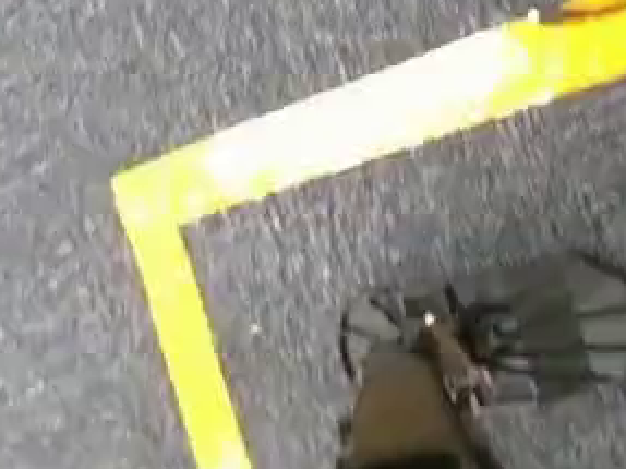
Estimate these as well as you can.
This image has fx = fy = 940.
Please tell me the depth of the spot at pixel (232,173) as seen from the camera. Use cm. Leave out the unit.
79.7

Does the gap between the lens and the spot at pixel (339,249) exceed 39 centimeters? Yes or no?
yes

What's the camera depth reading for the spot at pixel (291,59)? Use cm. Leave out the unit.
74.5

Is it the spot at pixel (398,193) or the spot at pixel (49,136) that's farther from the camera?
spot at pixel (49,136)

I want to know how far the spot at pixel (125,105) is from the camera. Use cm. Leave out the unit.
83.9

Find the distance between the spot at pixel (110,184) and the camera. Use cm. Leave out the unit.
86.7

